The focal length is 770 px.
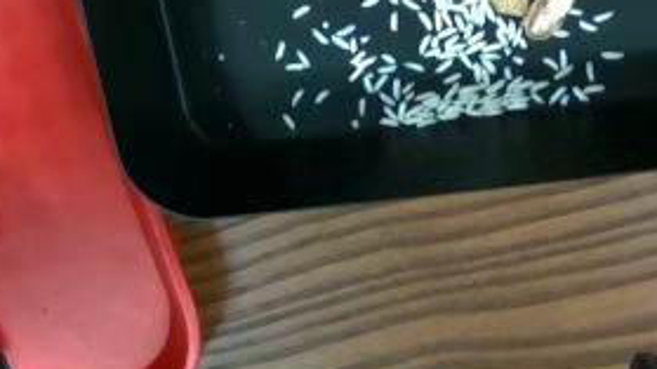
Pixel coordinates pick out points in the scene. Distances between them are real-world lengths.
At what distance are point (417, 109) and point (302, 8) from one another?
5.0cm

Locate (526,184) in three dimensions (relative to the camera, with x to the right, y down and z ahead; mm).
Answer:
(58, 0, 228)

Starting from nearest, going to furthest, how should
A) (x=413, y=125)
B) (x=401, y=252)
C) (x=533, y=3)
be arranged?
(x=533, y=3) < (x=413, y=125) < (x=401, y=252)

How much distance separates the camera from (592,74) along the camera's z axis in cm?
24.0

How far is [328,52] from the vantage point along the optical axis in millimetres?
246

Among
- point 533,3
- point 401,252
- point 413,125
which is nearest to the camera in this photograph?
point 533,3

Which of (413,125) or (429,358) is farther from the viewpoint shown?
(429,358)

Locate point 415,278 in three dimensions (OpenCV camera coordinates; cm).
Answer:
(3.1, 3.3, 27.7)

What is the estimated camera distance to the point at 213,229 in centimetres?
27.7

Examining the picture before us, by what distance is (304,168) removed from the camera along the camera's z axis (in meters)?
0.252

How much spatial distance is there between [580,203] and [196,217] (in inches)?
5.03

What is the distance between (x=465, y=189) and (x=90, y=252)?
141 mm

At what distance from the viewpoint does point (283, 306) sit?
287mm

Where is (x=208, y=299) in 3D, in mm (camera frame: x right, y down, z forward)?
(-45, 42, 289)

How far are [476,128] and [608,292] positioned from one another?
7.8 cm

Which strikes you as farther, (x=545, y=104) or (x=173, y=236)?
(x=173, y=236)

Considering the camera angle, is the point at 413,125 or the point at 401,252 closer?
the point at 413,125

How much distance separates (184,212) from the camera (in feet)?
0.758

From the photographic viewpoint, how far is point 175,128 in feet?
0.828

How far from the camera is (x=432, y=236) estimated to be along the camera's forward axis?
10.63 inches

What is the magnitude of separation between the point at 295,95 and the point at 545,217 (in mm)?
94

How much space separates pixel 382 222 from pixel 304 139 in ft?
0.133

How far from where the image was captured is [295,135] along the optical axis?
25.8 centimetres
